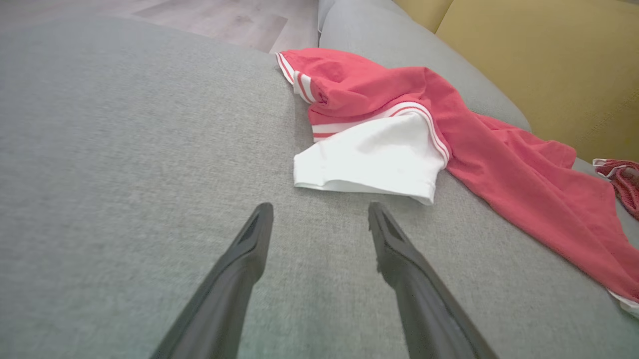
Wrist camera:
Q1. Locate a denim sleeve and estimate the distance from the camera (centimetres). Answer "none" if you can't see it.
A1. none

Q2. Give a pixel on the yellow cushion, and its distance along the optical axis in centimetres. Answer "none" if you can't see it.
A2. [539, 65], 70 cm

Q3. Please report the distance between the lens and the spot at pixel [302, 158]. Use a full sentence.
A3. The camera is separated from the spot at pixel [302, 158] by 17 cm.

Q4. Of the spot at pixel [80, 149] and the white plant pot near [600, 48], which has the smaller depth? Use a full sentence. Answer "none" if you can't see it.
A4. none

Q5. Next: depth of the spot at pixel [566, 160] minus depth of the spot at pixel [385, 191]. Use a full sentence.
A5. From the camera, the spot at pixel [566, 160] is more distant than the spot at pixel [385, 191] by 14 cm.

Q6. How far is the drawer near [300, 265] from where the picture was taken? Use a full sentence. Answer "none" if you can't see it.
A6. none

